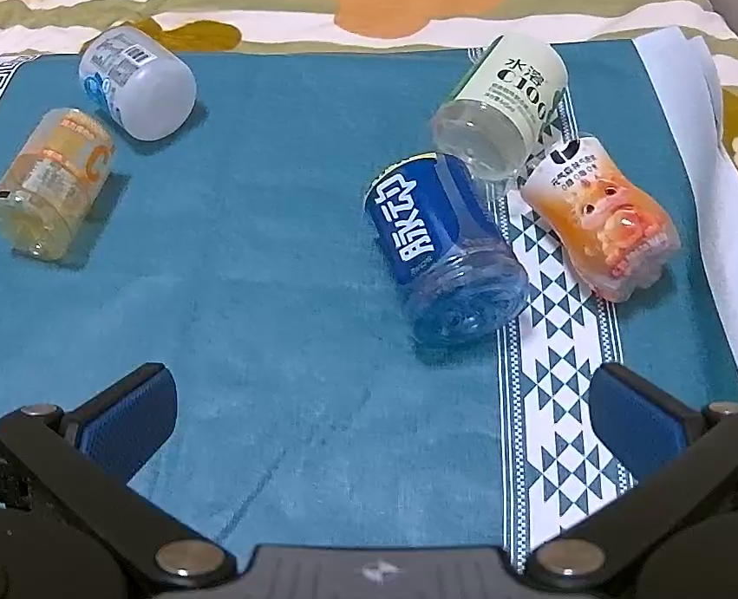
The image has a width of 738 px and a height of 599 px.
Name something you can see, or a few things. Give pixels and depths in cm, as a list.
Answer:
- green-white cup (506, 107): 35.5 cm
- orange cartoon cup (607, 218): 31.9 cm
- blue cup (442, 248): 30.1 cm

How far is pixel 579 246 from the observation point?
331mm

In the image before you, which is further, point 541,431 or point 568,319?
point 568,319

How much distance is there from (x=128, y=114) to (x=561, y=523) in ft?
1.155

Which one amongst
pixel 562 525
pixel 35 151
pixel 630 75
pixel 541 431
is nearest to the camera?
pixel 562 525

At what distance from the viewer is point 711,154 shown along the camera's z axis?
1.156ft

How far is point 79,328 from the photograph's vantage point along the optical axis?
0.349m

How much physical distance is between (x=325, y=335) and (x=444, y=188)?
0.100 meters

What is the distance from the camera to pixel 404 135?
424mm

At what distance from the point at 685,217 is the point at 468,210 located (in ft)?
0.550

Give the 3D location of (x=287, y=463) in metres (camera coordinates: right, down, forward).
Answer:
(-0.040, 0.081, 0.310)

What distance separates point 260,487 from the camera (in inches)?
11.93

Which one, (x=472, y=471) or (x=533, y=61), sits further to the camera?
(x=533, y=61)

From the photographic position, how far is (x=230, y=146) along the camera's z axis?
1.385 feet

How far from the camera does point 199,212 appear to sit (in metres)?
0.392

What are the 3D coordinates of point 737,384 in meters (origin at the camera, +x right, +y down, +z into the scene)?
(0.198, 0.051, 0.308)

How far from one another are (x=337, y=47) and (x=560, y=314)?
0.542 m

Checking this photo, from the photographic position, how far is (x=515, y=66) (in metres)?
0.372
